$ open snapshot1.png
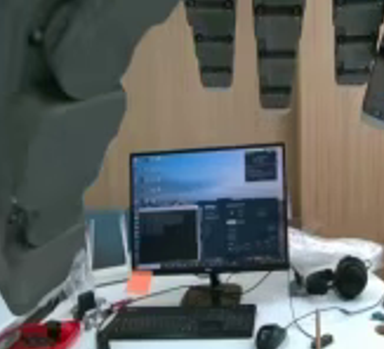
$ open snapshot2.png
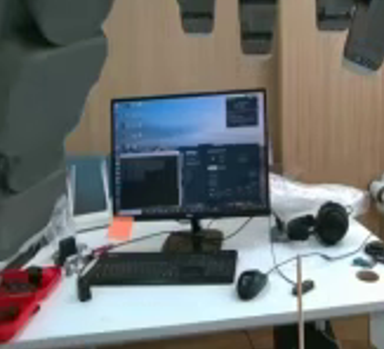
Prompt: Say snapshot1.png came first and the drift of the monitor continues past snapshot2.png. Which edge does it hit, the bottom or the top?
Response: The top.

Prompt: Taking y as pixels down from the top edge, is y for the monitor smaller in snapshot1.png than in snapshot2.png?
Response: No.

